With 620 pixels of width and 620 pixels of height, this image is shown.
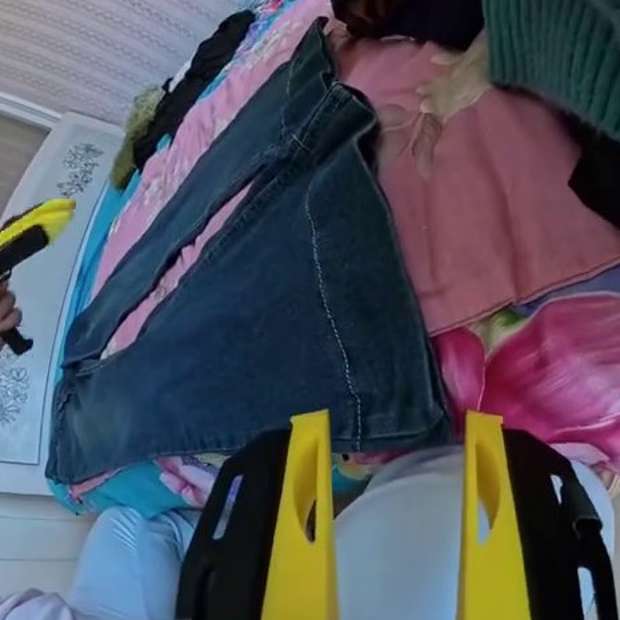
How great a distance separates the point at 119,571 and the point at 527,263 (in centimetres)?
66.7

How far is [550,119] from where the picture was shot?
0.168m

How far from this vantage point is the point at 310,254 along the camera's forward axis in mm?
275

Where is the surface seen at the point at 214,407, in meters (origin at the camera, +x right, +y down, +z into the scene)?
(-0.089, 0.084, 0.334)

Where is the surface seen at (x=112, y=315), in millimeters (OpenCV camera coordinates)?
(-400, -8, 735)

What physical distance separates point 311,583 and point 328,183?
0.260 m

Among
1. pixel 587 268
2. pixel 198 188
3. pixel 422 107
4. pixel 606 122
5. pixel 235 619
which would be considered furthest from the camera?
pixel 198 188

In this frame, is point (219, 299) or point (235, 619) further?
point (219, 299)

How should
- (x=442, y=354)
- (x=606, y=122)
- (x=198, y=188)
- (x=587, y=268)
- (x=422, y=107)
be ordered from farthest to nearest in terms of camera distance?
(x=198, y=188) > (x=422, y=107) > (x=442, y=354) > (x=587, y=268) > (x=606, y=122)

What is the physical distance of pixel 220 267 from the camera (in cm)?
37.6

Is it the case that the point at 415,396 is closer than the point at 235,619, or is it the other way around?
the point at 235,619

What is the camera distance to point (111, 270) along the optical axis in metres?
0.947

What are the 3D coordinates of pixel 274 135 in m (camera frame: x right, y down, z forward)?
(-0.042, -0.177, 0.375)

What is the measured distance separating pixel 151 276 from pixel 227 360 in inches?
13.59

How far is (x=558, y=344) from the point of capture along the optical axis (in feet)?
0.517

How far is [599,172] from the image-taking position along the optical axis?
13.4cm

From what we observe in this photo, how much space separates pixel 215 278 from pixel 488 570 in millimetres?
357

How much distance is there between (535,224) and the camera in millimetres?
168

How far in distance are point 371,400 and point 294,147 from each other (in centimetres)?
21.6

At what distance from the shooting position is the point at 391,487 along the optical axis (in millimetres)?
207

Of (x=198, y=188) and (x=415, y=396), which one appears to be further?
(x=198, y=188)

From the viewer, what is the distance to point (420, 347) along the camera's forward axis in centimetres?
19.7
